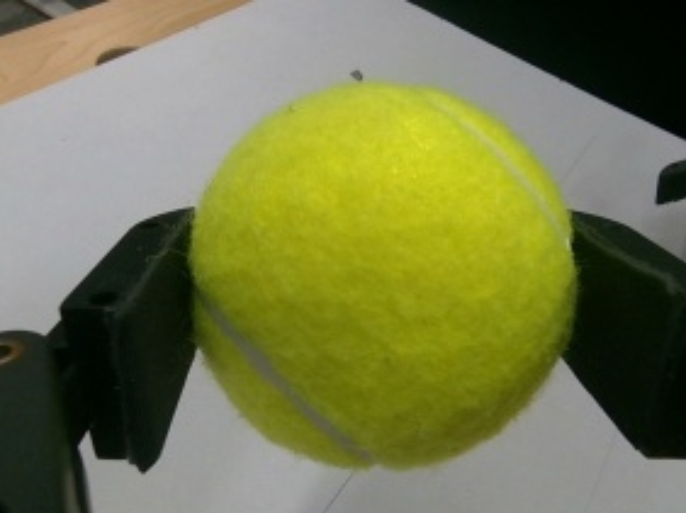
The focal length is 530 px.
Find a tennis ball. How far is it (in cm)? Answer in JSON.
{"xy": [380, 261], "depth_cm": 7.8}
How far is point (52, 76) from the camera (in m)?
0.383
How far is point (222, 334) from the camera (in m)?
0.091
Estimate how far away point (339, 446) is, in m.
0.088
